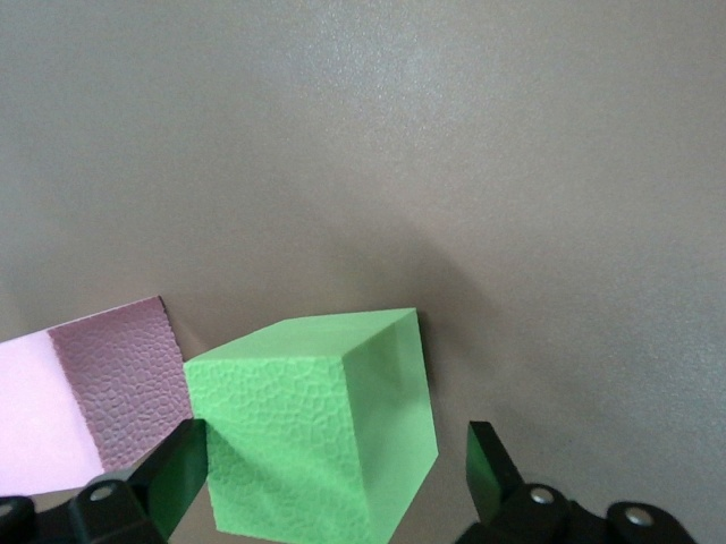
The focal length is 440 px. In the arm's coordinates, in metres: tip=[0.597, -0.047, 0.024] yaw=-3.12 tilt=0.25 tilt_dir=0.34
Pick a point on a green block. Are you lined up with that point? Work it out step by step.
Green block: at (313, 405)
Spot straight below the gripper: (338, 442)
Error right in the picture: about 0.004 m
Error up in the picture: about 0.032 m
Picture right, in the arm's axes = (cos(yaw), sin(yaw)) = (cos(-3.12), sin(-3.12)) = (-1.000, -0.022)
Picture up, in the arm's axes = (-sin(yaw), cos(yaw)) = (0.022, -1.000)
Move = error right * picture right + error up * picture up = 0.004 * (-1.000, -0.022) + 0.032 * (0.022, -1.000) = (-0.003, -0.032) m
New position = tip + move = (0.597, -0.047) + (-0.003, -0.032) = (0.594, -0.079) m
Length of the move = sqrt((-0.003)^2 + (-0.032)^2) = 0.032 m
Lined up (within 0.02 m)? 0.032 >= 0.02, so no
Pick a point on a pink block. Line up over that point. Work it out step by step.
Pink block: at (94, 393)
Spot straight below the gripper: (338, 442)
Error right in the picture: about -0.089 m
Error up in the picture: about 0.021 m
Picture right, in the arm's axes = (cos(yaw), sin(yaw)) = (cos(-3.12), sin(-3.12)) = (-1.000, -0.022)
Picture up, in the arm's axes = (-sin(yaw), cos(yaw)) = (0.022, -1.000)
Move = error right * picture right + error up * picture up = -0.089 * (-1.000, -0.022) + 0.021 * (0.022, -1.000) = (0.089, -0.019) m
New position = tip + move = (0.597, -0.047) + (0.089, -0.019) = (0.686, -0.066) m
Length of the move = sqrt(0.089^2 + (-0.019)^2) = 0.091 m
Lined up before the move (within 0.02 m)? 0.091 >= 0.02, so no
